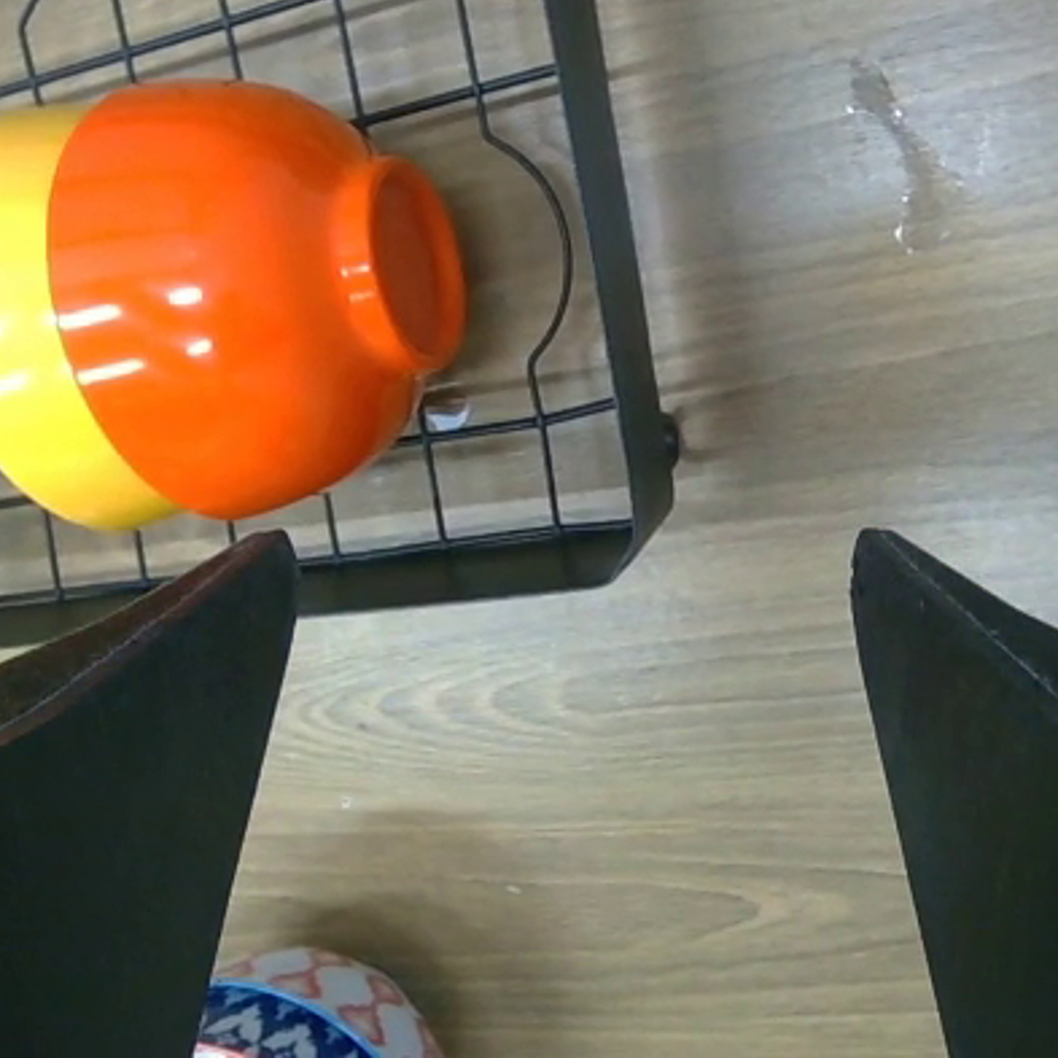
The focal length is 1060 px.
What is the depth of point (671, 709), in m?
0.328
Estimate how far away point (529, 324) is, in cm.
31.7
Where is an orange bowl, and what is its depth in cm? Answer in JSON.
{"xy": [230, 292], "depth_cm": 22.2}
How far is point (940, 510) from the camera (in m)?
0.296
